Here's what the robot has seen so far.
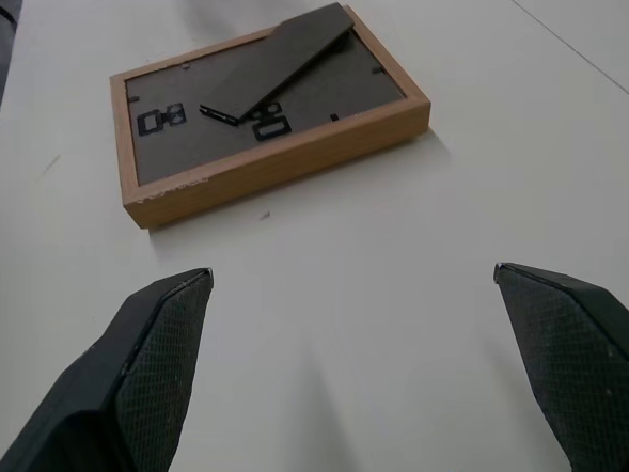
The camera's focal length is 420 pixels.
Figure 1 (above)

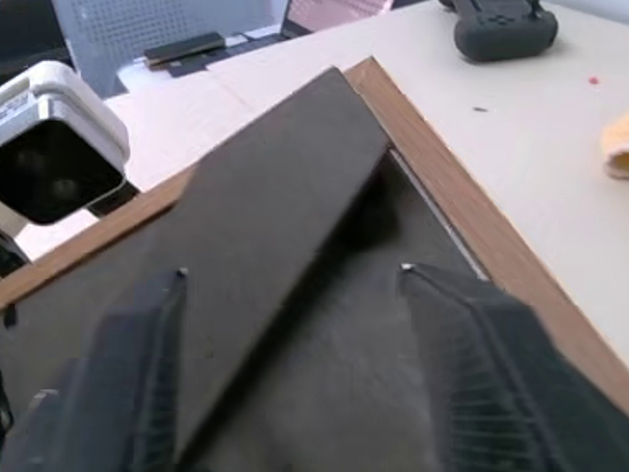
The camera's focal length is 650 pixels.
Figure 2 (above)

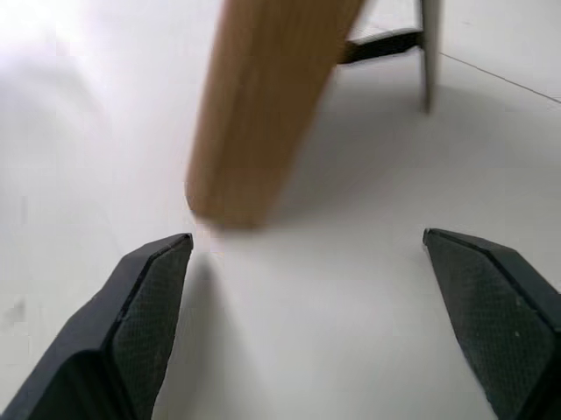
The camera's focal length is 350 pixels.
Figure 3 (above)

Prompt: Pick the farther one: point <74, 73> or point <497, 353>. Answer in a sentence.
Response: When point <74, 73> and point <497, 353> are compared by camera distance, the farther is point <74, 73>.

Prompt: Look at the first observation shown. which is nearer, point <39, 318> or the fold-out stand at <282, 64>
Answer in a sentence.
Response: Looking at point <39, 318> and the fold-out stand at <282, 64>, the camera sits closer to point <39, 318>.

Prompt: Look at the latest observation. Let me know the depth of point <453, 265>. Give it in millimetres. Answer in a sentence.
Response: The camera is separated from point <453, 265> by 85 millimetres.

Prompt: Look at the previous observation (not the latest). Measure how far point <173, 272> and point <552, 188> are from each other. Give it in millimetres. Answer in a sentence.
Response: Going straight from point <173, 272> to point <552, 188> covers 404 millimetres.

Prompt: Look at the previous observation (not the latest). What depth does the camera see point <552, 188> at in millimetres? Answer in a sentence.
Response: The photo places point <552, 188> at a depth of 453 millimetres.

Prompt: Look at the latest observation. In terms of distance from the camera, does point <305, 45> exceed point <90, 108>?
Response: No

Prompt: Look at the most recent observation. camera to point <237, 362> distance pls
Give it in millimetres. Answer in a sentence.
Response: The range from the camera to point <237, 362> is 87 millimetres.

